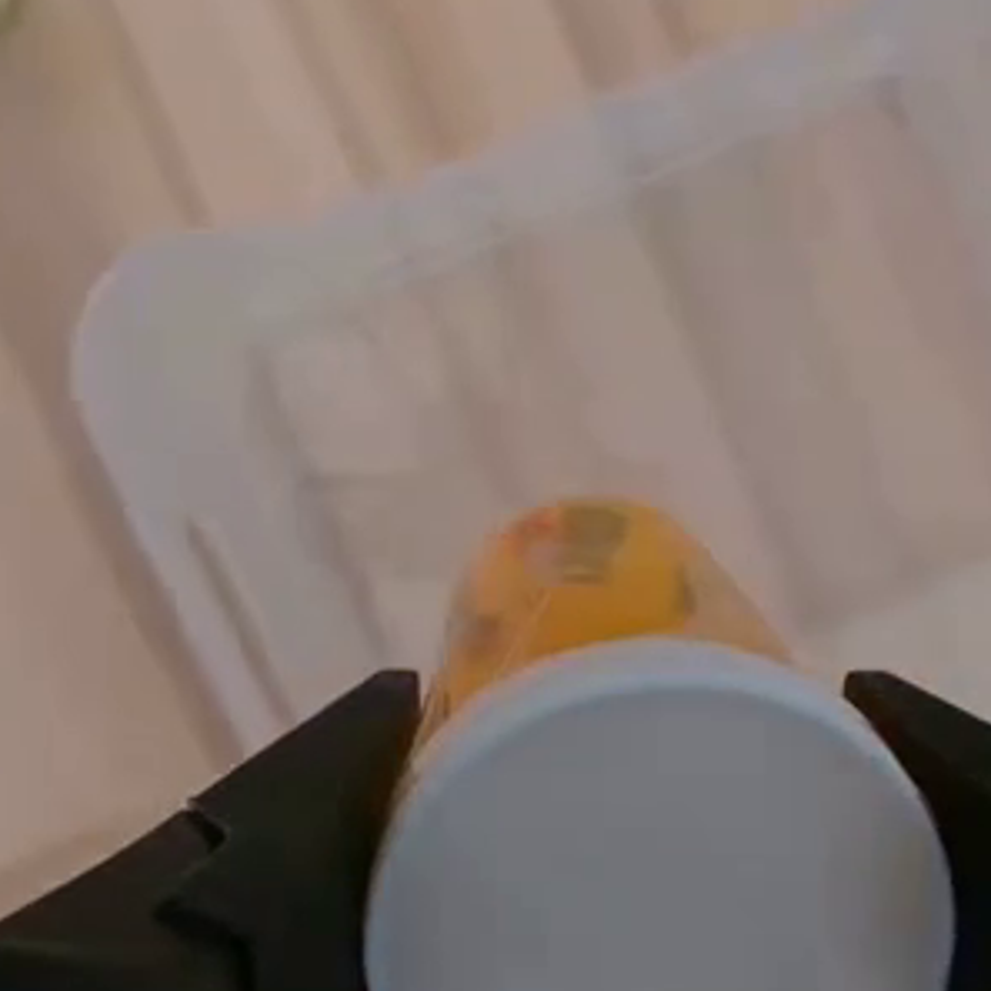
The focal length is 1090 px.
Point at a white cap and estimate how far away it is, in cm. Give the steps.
Location: (658, 919)
Edge pixels: (375, 879), (945, 879)
Size in the image = 945 - 375 = 570 px
Actual size ~ 4.3 cm
Depth = focal length * actual size / size in the image = 1090 * 4.3 / 570 = 8.2 cm
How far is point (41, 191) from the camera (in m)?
0.243
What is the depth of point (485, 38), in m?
0.249
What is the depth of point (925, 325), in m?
0.264
